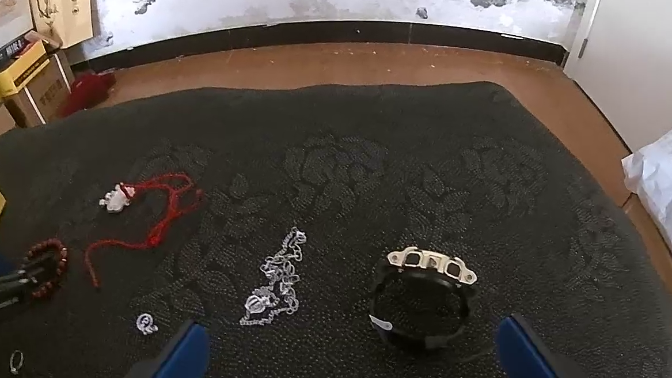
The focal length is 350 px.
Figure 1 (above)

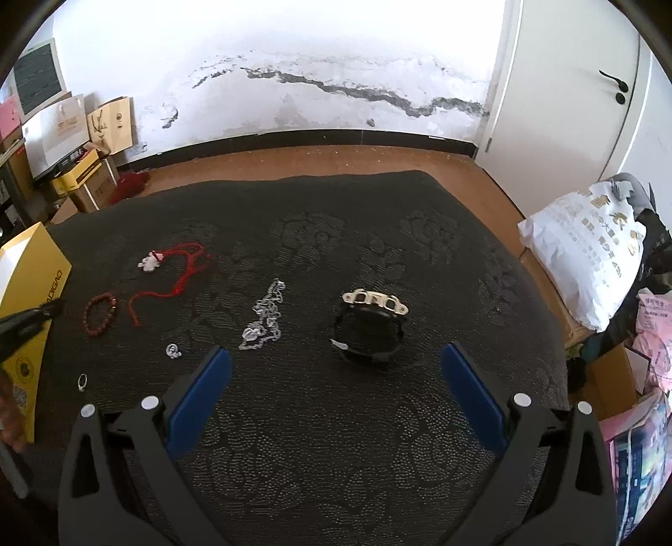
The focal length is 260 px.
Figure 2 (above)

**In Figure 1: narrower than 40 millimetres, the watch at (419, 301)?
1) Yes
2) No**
2

